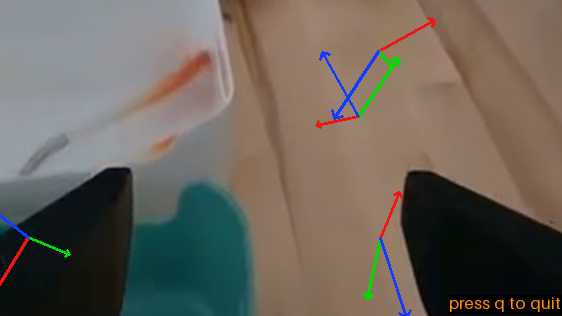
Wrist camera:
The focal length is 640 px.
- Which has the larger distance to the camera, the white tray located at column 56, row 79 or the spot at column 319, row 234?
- the white tray located at column 56, row 79
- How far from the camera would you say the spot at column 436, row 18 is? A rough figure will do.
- 49 cm
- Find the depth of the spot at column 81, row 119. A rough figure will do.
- 41 cm
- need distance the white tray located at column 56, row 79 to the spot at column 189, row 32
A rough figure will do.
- 10 cm
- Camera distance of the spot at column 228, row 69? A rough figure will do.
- 33 cm
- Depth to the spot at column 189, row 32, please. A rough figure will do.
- 41 cm
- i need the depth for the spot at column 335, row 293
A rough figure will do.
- 33 cm
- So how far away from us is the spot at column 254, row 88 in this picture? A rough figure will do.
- 44 cm
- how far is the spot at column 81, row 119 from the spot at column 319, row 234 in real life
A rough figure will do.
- 17 cm
